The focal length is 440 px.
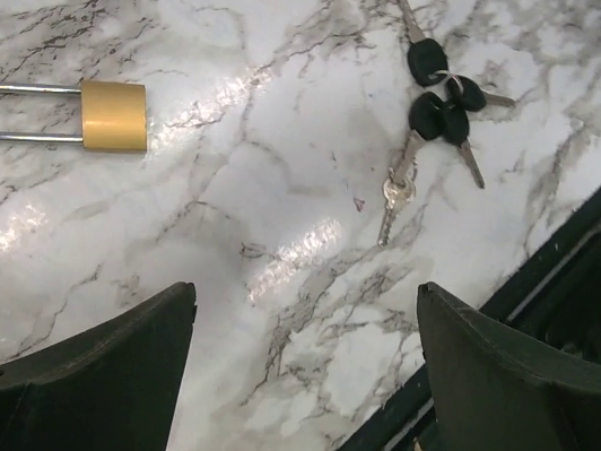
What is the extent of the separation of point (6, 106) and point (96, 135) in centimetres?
3.9

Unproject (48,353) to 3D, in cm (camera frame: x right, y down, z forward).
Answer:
(-5.1, 2.6, 9.1)

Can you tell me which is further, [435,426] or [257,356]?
[435,426]

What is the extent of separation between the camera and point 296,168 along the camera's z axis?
243mm

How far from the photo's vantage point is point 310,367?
244 millimetres

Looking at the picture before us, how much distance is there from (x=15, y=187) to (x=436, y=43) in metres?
0.241

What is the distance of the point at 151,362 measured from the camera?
0.376ft

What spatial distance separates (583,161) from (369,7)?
207mm

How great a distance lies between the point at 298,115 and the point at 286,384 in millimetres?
146

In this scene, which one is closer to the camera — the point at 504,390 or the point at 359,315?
the point at 504,390

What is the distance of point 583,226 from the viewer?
1.081 feet

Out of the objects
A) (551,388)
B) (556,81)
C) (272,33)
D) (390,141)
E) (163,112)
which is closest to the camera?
(551,388)

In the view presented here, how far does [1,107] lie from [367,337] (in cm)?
21.2

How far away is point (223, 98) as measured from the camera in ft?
0.750

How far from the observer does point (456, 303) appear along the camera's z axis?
0.390ft

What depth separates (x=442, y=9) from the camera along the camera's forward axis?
281mm

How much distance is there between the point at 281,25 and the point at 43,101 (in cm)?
12.2

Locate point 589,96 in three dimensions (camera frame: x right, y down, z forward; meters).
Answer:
(0.225, -0.101, 0.334)

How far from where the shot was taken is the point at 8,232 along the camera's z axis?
7.62 inches

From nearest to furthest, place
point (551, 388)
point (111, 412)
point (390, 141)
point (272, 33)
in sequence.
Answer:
point (551, 388)
point (111, 412)
point (272, 33)
point (390, 141)

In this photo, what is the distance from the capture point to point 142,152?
8.40 inches

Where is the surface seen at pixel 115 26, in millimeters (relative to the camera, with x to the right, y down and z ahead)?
(-85, -92, 211)

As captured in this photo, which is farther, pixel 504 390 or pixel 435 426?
pixel 435 426
